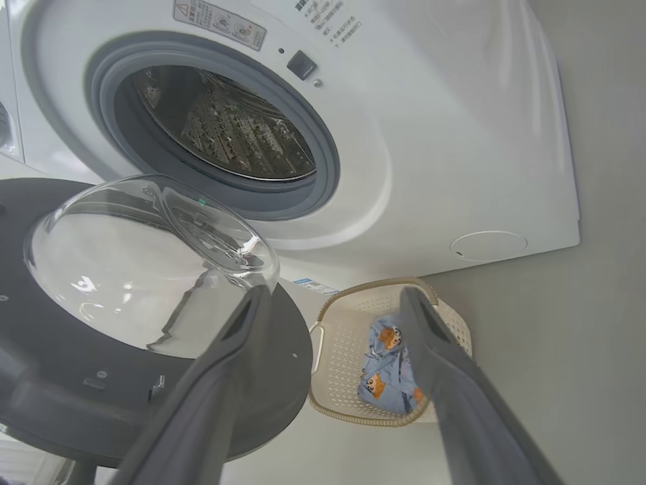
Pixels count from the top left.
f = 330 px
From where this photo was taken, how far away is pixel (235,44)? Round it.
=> 31 centimetres
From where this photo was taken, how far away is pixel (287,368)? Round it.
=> 40 centimetres
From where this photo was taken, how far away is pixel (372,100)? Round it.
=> 31 centimetres
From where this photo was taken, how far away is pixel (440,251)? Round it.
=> 54 centimetres
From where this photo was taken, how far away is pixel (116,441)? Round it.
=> 23 centimetres
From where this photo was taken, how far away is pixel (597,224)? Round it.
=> 47 centimetres
